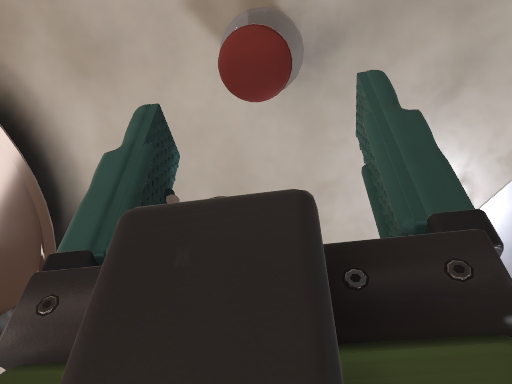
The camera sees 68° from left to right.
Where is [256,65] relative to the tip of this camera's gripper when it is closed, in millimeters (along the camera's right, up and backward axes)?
(-2, 24, -6)

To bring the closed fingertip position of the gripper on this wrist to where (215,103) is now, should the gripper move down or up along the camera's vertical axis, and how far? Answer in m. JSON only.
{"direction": "up", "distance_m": 0.043}

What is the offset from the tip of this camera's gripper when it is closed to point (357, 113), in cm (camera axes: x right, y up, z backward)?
(3.8, 0.0, 0.7)

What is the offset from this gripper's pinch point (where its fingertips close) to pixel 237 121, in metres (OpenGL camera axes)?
(-0.017, 0.029, -0.163)

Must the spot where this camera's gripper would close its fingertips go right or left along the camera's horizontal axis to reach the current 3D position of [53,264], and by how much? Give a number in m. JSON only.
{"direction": "left", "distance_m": 0.053}

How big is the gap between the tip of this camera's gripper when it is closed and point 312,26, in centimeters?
16.5

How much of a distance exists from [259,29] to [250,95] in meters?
0.027

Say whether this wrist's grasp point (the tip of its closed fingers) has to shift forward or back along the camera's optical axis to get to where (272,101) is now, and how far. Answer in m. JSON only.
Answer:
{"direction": "forward", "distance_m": 0.154}

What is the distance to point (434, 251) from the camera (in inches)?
2.74

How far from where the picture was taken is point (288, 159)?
1.081 feet

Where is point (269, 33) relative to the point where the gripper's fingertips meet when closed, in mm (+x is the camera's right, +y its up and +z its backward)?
(4, 35, -1)

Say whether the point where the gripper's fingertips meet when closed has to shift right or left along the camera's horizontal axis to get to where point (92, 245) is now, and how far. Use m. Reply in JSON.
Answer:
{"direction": "left", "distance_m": 0.045}

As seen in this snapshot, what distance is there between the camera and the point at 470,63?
0.944 ft

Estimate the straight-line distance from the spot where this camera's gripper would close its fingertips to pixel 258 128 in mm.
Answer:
166

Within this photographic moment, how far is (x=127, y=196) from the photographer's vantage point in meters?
0.113

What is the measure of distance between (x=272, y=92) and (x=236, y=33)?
28mm

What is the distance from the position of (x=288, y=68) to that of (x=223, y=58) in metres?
0.028

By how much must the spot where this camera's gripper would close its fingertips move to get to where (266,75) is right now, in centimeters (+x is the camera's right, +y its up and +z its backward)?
(0.3, 2.0, -0.8)

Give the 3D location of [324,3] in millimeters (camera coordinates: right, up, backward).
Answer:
(50, 139, -277)

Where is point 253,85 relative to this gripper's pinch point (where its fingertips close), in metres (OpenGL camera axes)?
(-0.003, 0.016, -0.010)
